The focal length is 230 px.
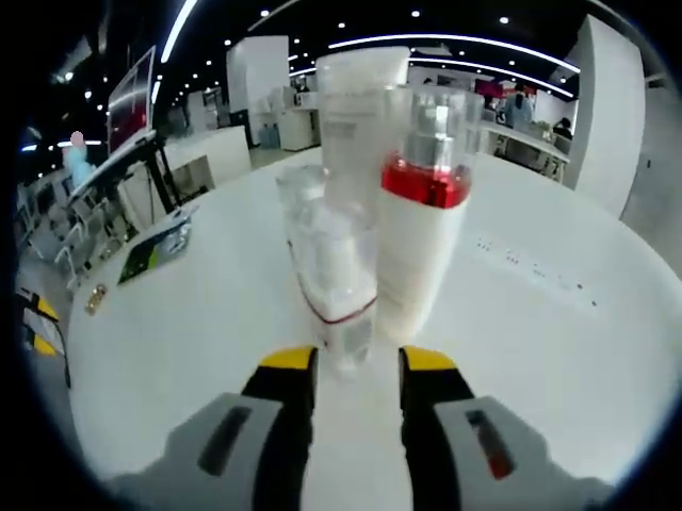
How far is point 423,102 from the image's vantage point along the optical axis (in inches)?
2.90

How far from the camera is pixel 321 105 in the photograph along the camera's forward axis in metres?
0.11

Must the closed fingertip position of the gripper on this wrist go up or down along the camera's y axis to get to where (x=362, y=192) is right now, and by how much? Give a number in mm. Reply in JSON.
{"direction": "up", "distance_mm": 86}

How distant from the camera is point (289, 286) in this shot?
20.6cm

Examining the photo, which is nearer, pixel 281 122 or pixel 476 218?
pixel 476 218

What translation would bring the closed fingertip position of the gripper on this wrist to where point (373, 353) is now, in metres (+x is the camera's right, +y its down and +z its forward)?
(0.002, 0.023, 0.027)

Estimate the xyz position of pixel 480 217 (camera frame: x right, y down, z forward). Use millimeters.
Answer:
(188, -48, 301)

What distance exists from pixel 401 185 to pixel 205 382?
19.7 cm

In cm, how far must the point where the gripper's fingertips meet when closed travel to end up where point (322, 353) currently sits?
5.1

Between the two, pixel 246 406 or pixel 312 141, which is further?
pixel 312 141

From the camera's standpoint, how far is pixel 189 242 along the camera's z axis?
267 mm

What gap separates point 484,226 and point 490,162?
16.64 inches

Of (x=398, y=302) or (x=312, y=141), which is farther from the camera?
(x=312, y=141)

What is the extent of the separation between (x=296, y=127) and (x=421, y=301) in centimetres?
375.4

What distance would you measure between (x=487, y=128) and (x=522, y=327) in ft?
6.83

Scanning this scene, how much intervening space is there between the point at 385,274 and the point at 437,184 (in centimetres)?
6.2

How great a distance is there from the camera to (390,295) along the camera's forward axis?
5.22 inches

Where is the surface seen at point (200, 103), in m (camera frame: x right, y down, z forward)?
(-3.639, -3.413, 3.424)

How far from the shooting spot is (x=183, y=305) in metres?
0.18

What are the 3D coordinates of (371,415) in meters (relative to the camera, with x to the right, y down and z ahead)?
(0.010, 0.110, 0.117)

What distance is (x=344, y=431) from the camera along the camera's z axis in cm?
10.8

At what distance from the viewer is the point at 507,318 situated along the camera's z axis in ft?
0.55

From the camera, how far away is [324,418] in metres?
0.12

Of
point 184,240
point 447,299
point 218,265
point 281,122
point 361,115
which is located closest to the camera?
point 361,115

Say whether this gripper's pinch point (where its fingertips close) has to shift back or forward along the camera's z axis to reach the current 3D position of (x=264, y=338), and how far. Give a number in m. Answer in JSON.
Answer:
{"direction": "forward", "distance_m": 0.035}

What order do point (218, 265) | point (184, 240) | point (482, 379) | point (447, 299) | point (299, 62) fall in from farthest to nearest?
point (299, 62), point (184, 240), point (218, 265), point (447, 299), point (482, 379)

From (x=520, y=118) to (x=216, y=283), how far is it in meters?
3.53
